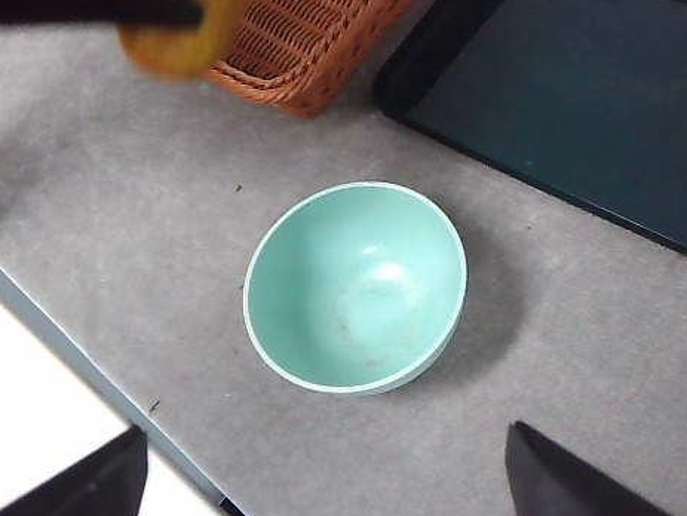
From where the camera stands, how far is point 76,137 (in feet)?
1.76

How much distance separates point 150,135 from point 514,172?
275 mm

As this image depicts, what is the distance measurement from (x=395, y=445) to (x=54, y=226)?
0.31 meters

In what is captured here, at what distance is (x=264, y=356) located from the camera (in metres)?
0.34

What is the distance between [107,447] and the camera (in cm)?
10.9

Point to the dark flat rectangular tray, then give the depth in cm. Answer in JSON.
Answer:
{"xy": [612, 88], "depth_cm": 41.1}

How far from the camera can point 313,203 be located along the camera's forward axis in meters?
0.38

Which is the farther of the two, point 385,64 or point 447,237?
point 385,64

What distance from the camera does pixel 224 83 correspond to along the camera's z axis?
431mm

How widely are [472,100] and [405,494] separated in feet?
0.81

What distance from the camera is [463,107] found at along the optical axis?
1.433ft

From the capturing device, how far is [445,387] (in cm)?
36.3

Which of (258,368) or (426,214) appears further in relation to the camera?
(258,368)

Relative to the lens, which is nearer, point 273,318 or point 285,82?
point 273,318

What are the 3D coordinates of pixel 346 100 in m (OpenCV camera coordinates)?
(0.002, -0.110, 0.473)

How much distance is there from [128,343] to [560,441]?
271 mm

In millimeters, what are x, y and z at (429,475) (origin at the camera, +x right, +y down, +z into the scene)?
(45, 113, 344)

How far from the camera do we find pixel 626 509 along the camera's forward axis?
0.290 ft
